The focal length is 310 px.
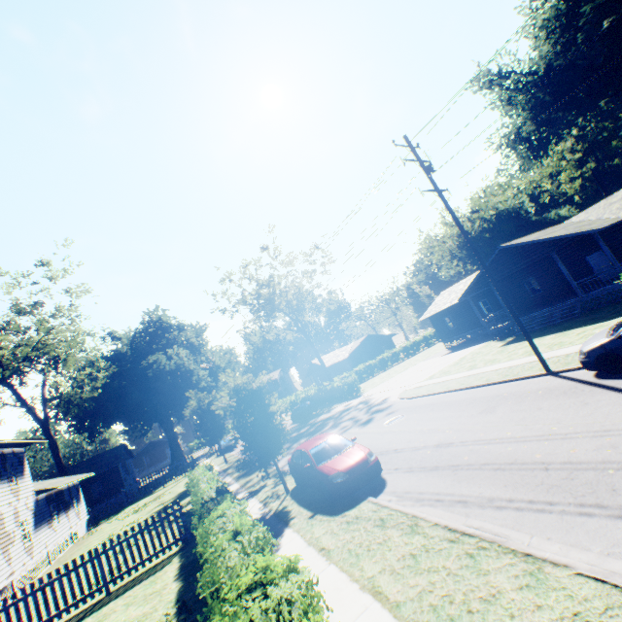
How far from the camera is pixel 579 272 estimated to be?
24578 millimetres

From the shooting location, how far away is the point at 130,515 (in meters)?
25.8

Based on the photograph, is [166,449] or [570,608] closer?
[570,608]

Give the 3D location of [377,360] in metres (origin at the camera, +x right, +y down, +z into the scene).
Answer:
(10.72, 7.91, 50.09)

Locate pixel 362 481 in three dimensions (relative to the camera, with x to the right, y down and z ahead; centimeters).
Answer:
(154, 515, 939)

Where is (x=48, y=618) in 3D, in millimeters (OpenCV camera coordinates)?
(-8876, 10385, 10500)

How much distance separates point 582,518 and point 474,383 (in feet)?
37.5

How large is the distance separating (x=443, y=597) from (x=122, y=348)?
6102cm

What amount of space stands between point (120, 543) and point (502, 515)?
13.3 metres

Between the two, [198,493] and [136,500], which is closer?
[198,493]

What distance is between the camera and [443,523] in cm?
623

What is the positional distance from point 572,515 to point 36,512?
2959cm

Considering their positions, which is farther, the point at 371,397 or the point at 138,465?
the point at 138,465

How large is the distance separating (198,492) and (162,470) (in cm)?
2754

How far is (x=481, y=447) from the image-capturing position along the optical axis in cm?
887

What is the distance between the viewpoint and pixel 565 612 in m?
3.65

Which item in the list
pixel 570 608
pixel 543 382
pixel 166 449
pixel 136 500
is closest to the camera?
pixel 570 608

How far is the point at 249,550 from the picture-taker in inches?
196

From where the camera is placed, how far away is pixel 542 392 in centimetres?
1078

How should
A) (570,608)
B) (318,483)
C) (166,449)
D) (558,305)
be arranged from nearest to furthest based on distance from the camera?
(570,608)
(318,483)
(558,305)
(166,449)

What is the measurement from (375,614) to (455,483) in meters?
3.84

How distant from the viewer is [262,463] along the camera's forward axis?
39.7 ft

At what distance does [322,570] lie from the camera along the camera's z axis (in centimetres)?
656
